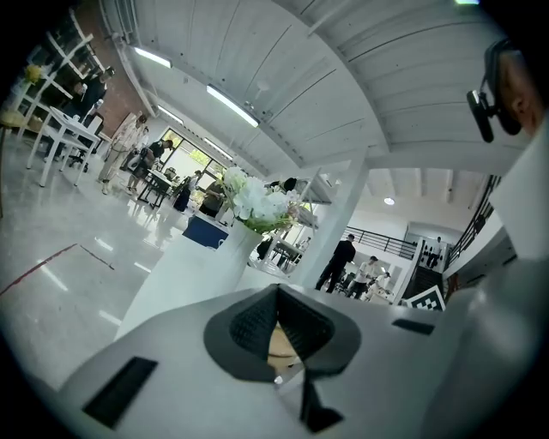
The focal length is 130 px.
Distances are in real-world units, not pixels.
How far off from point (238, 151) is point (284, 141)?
195.6 centimetres

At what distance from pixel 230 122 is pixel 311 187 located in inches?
113.38

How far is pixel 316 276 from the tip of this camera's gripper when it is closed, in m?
1.55

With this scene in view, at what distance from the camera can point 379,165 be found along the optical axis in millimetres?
1494

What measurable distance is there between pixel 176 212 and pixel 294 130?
3.90m

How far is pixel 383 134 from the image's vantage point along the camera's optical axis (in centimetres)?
111.2

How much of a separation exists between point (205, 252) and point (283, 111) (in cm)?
247.3

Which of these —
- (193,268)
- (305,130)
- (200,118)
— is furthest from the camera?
(200,118)

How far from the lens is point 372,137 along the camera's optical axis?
4.637 ft

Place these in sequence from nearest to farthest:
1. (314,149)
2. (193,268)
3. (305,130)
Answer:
1. (193,268)
2. (305,130)
3. (314,149)

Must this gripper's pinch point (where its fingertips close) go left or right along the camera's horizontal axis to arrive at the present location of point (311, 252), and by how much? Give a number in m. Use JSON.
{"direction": "right", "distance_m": 0.429}

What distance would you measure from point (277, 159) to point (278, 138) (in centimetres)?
94.2

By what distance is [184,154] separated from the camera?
13.197ft

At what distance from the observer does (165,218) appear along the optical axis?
2499 mm

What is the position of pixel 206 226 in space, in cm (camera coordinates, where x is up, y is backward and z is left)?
(-10.2, -176.1, 99.7)

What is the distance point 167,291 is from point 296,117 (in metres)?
2.62

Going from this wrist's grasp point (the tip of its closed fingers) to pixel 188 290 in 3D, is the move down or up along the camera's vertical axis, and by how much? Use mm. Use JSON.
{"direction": "down", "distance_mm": 137}

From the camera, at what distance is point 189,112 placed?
9.439ft

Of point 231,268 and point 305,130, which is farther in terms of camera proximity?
point 305,130

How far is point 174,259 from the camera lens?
369mm

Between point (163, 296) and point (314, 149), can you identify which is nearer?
point (163, 296)

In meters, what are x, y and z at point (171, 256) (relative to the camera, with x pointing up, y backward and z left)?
(-0.128, -0.371, 0.355)

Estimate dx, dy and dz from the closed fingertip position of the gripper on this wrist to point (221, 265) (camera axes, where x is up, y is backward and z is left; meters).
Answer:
(-0.037, -0.129, 0.113)

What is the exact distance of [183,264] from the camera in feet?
1.24

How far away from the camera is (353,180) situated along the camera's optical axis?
1.52 meters

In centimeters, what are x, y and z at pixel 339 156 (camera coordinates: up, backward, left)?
(113.0, -203.0, -114.9)

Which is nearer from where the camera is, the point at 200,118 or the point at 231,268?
the point at 231,268
